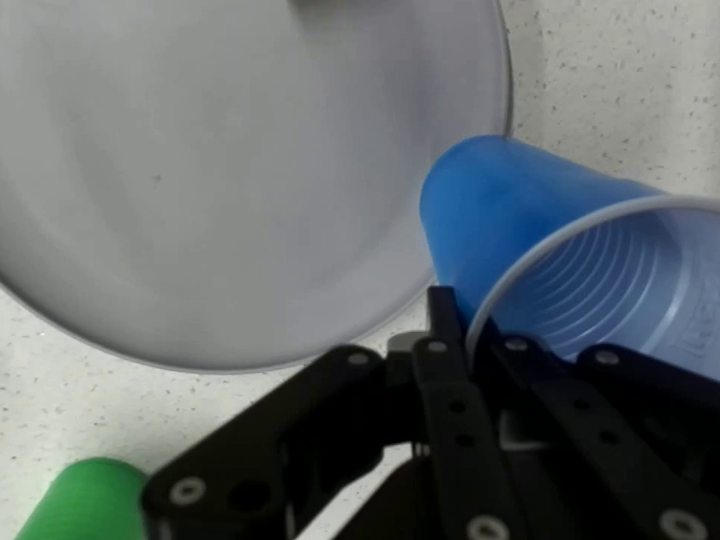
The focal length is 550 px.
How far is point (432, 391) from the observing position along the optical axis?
0.10 metres

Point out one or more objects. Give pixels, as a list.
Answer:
- blue cup (511, 196)

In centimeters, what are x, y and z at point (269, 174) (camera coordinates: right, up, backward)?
(-4.4, 4.7, -26.7)

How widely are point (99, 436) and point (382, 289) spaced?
18.7 centimetres

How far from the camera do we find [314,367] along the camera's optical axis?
11.7 centimetres

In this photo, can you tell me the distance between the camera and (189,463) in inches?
3.51

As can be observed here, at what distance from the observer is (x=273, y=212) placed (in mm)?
275

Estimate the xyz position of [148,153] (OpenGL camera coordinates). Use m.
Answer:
(-0.100, 0.055, -0.256)

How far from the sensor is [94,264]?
27.1cm

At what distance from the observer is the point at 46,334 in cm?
28.8

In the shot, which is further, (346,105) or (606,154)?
(606,154)

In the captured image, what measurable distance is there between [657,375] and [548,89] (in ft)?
0.65

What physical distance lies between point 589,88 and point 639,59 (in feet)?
0.09

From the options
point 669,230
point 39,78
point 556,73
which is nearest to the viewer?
point 669,230

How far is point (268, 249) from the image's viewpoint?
0.928 feet

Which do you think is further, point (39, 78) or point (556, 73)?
point (556, 73)

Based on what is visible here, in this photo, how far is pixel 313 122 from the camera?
0.26 metres
